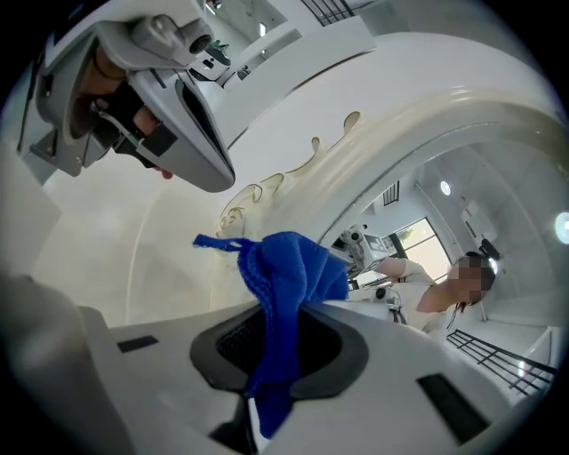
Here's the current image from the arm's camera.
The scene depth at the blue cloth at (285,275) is 3.4 in.
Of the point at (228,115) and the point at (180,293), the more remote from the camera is the point at (228,115).
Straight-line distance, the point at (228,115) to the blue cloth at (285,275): 41.8 in.
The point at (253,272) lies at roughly 3.7 in from the camera.
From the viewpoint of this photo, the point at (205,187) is 3.8 in away.
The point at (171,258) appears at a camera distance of 7.8 in.
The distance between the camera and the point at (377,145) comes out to 3.9 in.
